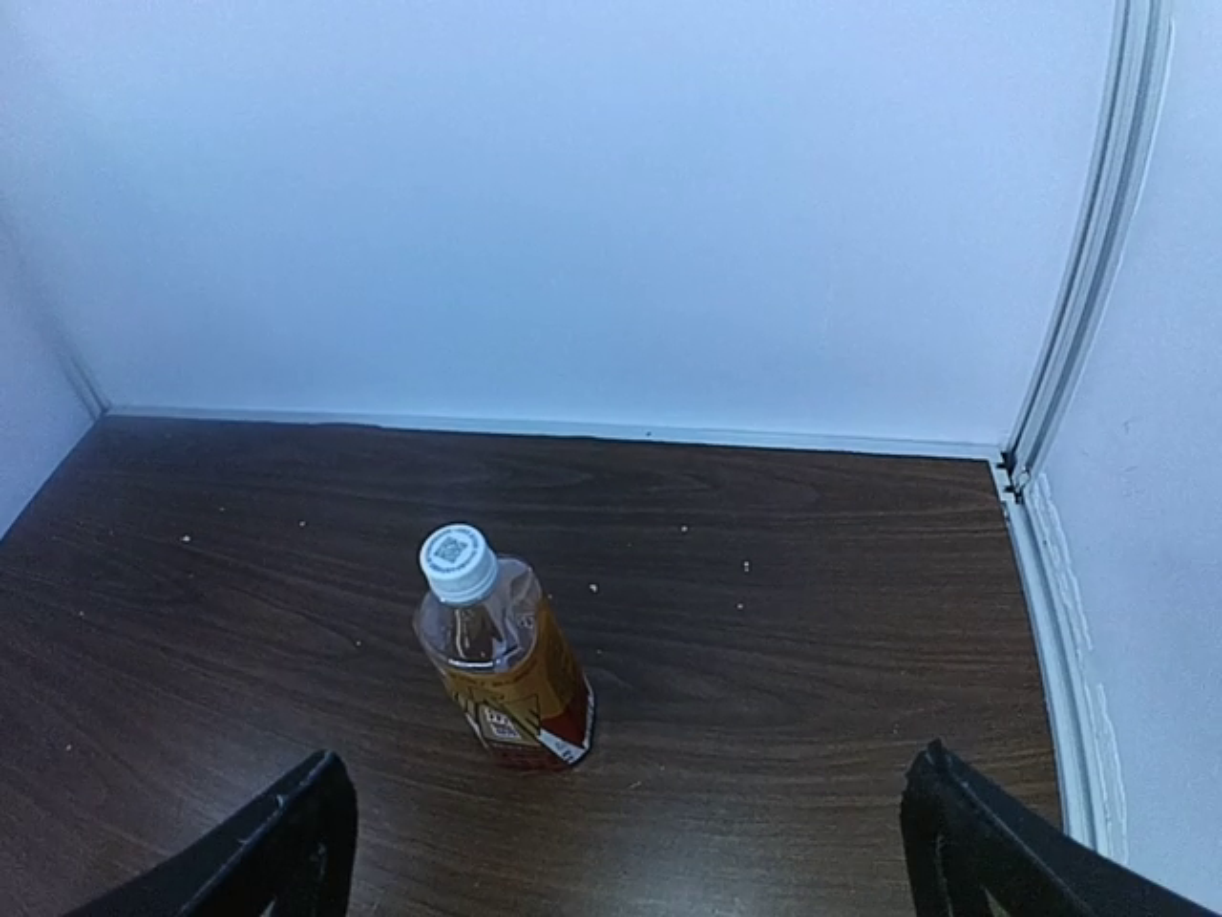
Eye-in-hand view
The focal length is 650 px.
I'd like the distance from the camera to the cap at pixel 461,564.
0.259 m
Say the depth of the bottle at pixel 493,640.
0.275 m
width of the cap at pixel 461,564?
0.029 m
